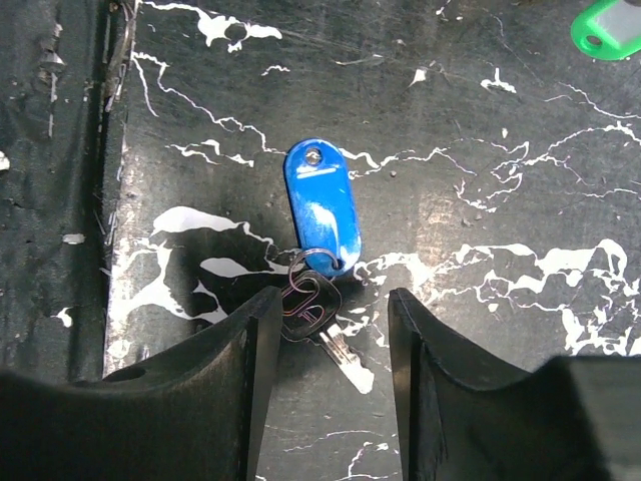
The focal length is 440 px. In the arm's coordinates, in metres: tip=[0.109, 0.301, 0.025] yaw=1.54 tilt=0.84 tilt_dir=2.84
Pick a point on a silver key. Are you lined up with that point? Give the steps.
Silver key: pixel (329, 336)
Where the gripper would land if it went straight down: (324, 290)
Gap right in the picture: about 0.002 m
Gap up in the picture: about -0.018 m
Picture right, in the arm's axes = (cos(yaw), sin(yaw)) = (cos(1.54), sin(1.54)) = (0.031, 1.000)
Picture up, in the arm's axes = (-sin(yaw), cos(yaw)) = (-1.000, 0.031)
Move = gap right * picture right + gap up * picture up = 0.002 * (0.031, 1.000) + (-0.018) * (-1.000, 0.031) = (0.018, 0.001) m
Target = tip + move = (0.109, 0.301) + (0.018, 0.001) = (0.127, 0.302) m
Distance to move = sqrt(0.018^2 + 0.001^2) = 0.018 m
Lined up (within 0.02 m)? 0.018 < 0.02, so yes
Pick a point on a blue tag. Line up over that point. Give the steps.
Blue tag: pixel (314, 164)
Where the gripper would land if it went straight down: (324, 290)
Gap right in the picture: about -0.004 m
Gap up in the picture: about 0.045 m
Picture right, in the arm's axes = (cos(yaw), sin(yaw)) = (cos(1.54), sin(1.54)) = (0.031, 1.000)
Picture up, in the arm's axes = (-sin(yaw), cos(yaw)) = (-1.000, 0.031)
Move = gap right * picture right + gap up * picture up = -0.004 * (0.031, 1.000) + 0.045 * (-1.000, 0.031) = (-0.045, -0.003) m
Target = tip + move = (0.109, 0.301) + (-0.045, -0.003) = (0.064, 0.298) m
Distance to move = sqrt((-0.045)^2 + (-0.003)^2) = 0.045 m
Lined up before the move (within 0.02 m)? 0.045 >= 0.02, so no
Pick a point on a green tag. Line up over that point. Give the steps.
Green tag: pixel (618, 25)
Where the gripper would land if it went straight down: (324, 290)
Gap right in the picture: about 0.082 m
Gap up in the picture: about 0.086 m
Picture right, in the arm's axes = (cos(yaw), sin(yaw)) = (cos(1.54), sin(1.54)) = (0.031, 1.000)
Picture up, in the arm's axes = (-sin(yaw), cos(yaw)) = (-1.000, 0.031)
Move = gap right * picture right + gap up * picture up = 0.082 * (0.031, 1.000) + 0.086 * (-1.000, 0.031) = (-0.083, 0.085) m
Target = tip + move = (0.109, 0.301) + (-0.083, 0.085) = (0.026, 0.386) m
Distance to move = sqrt((-0.083)^2 + 0.085^2) = 0.119 m
Lined up before the move (within 0.02 m)? 0.119 >= 0.02, so no
